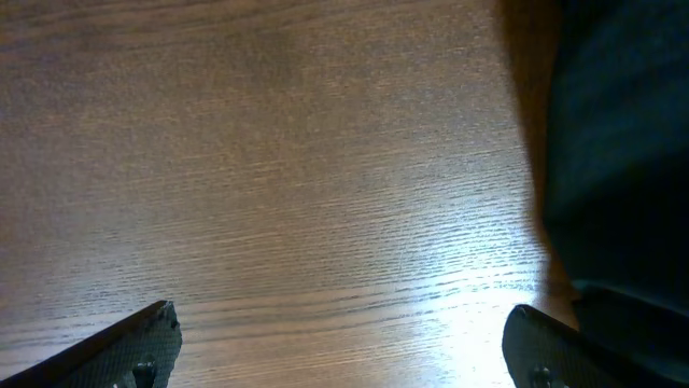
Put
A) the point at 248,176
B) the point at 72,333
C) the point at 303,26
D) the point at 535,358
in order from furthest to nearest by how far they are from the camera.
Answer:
the point at 72,333
the point at 248,176
the point at 303,26
the point at 535,358

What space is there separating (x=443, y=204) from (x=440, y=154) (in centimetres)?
2.8

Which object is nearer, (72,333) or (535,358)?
(535,358)

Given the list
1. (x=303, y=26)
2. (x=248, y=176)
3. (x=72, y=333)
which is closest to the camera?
(x=303, y=26)

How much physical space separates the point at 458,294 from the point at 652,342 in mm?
92

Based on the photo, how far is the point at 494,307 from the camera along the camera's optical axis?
21.5cm

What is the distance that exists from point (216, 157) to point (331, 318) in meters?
0.115

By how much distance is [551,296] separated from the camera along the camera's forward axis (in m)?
0.215

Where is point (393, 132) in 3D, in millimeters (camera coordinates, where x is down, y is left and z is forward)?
(-31, -27, 179)

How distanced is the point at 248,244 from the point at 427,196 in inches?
4.02

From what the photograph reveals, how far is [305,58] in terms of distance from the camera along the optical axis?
6.52 inches

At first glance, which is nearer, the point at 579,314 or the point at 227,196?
the point at 227,196

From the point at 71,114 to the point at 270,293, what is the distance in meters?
0.137

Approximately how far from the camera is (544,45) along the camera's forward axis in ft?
0.556

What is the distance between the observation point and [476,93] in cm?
17.5

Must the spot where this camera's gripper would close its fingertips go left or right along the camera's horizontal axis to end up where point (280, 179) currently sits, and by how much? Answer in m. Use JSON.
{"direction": "left", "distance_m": 0.032}

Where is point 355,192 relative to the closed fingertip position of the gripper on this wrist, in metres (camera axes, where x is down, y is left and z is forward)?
(-0.035, -0.008, 0.093)

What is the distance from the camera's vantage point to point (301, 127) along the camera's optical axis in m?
0.176

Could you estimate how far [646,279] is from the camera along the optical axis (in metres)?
0.154

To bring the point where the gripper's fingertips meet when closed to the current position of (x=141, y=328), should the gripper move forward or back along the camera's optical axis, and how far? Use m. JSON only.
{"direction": "back", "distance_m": 0.017}

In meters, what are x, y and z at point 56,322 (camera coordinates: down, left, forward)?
(0.076, 0.166, 0.202)

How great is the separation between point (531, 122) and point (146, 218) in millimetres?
209

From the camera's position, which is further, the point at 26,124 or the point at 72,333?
the point at 72,333

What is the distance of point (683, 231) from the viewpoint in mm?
145

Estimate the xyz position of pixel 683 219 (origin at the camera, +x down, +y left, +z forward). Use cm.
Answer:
(1.1, -14.3, 14.5)

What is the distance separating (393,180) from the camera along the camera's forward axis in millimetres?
187

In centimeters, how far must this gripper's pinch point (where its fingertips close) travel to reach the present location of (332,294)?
11.4
